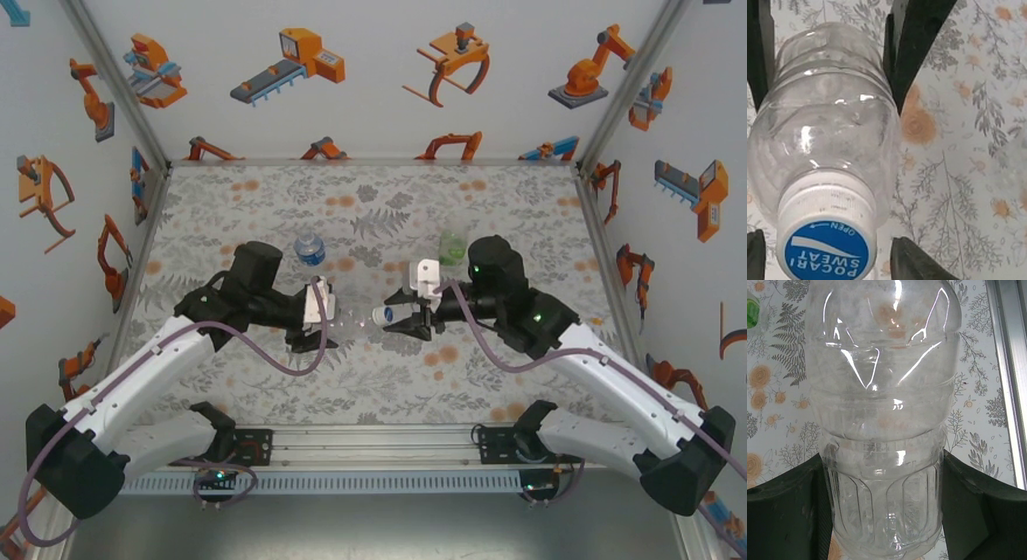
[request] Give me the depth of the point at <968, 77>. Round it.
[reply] about 0.54m
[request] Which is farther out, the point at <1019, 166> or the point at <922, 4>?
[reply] the point at <1019, 166>
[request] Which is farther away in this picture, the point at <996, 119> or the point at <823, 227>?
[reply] the point at <996, 119>
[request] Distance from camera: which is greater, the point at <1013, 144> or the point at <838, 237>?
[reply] the point at <1013, 144>
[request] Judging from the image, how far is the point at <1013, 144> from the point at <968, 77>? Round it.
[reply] about 0.09m
